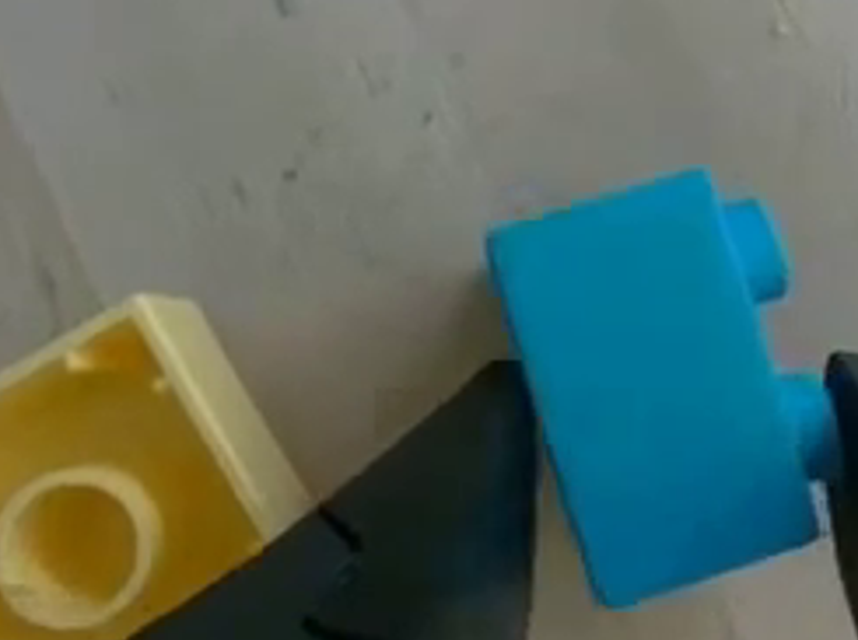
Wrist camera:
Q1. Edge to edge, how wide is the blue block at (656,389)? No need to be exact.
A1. 2 cm

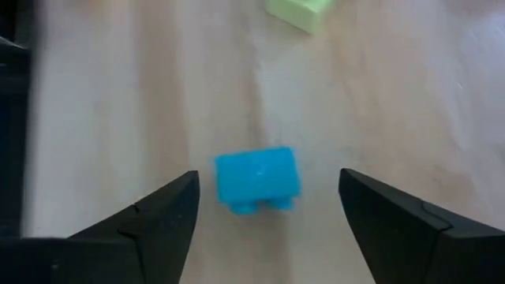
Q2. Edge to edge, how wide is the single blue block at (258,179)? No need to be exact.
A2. 2 cm

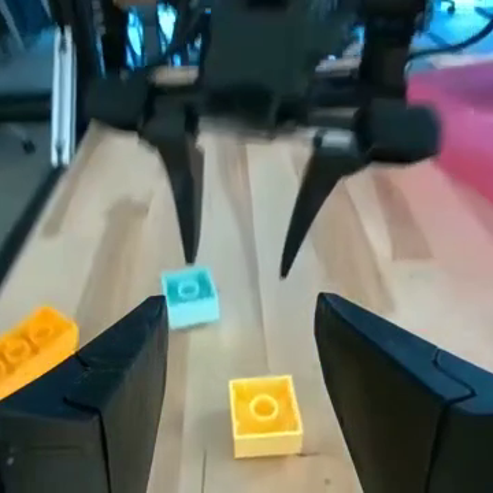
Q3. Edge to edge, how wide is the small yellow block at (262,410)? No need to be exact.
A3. 3 cm

